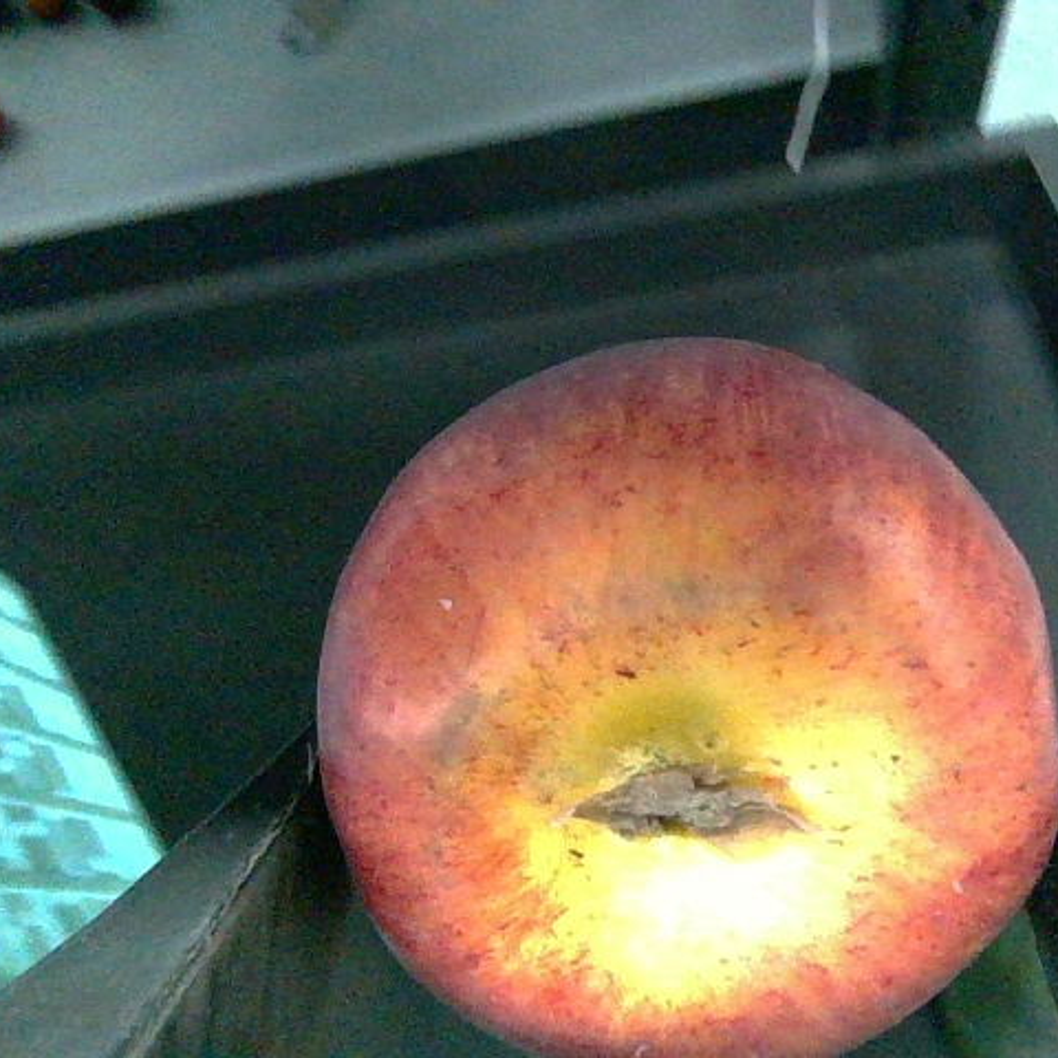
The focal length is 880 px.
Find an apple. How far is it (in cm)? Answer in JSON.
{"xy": [691, 737], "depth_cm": 6.8}
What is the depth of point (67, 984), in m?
0.06
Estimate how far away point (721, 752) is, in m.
0.07
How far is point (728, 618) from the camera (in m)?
0.07
